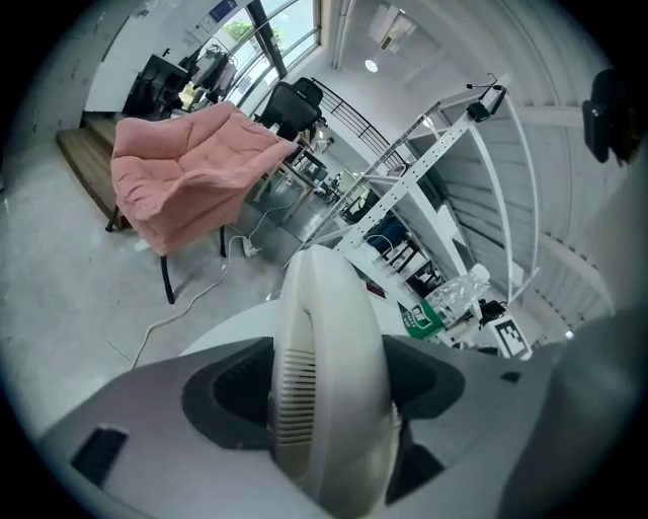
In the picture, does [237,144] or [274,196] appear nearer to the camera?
[237,144]

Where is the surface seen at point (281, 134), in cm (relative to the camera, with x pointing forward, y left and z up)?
(120.1, 43.8, 121.7)

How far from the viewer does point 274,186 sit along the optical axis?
5.197ft

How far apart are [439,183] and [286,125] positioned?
4.591ft

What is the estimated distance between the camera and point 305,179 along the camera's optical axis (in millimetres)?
1129

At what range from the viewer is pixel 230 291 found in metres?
0.837

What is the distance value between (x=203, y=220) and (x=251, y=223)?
2.103ft

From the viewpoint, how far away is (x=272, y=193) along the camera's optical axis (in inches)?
63.56

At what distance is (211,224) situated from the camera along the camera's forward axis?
2.047ft

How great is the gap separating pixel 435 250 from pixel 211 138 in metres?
1.601

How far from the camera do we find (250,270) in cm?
106.4

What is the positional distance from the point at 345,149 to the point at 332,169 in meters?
1.079

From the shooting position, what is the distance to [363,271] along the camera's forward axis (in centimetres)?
70.1

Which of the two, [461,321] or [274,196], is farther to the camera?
[461,321]

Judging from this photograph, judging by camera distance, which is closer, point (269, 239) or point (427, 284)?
point (269, 239)

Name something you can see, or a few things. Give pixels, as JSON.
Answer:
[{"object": "pink chair", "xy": [186, 167]}]

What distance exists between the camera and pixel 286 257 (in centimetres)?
133.5

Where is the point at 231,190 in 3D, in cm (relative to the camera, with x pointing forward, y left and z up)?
(50.8, 37.5, 27.1)
